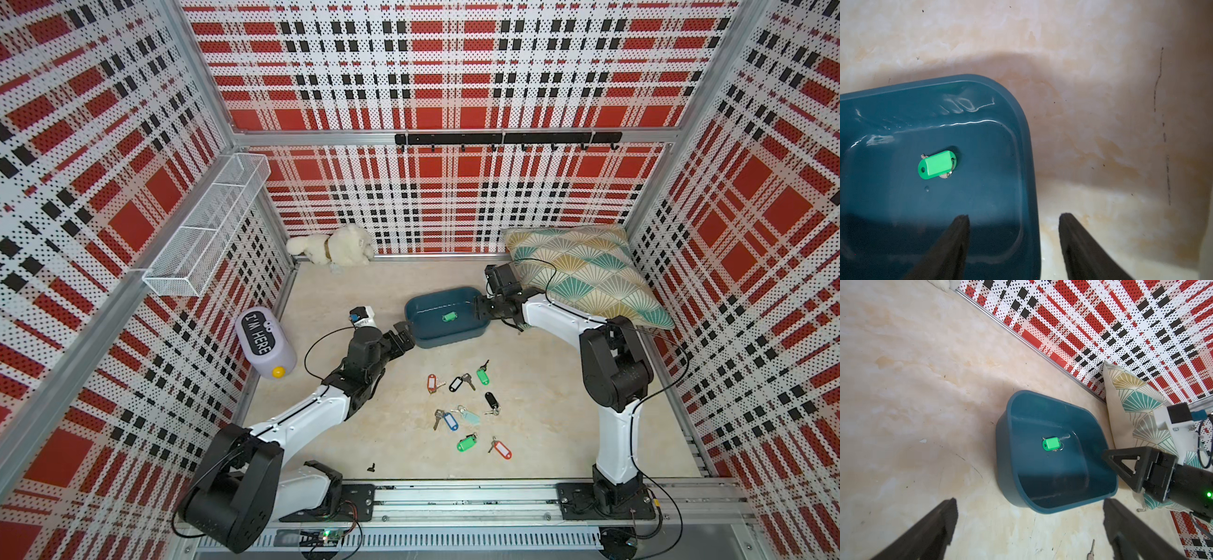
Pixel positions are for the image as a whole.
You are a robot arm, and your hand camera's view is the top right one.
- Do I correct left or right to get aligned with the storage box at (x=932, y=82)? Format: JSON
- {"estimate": "left"}
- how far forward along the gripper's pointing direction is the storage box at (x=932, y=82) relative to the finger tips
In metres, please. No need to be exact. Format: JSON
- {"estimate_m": 0.06}
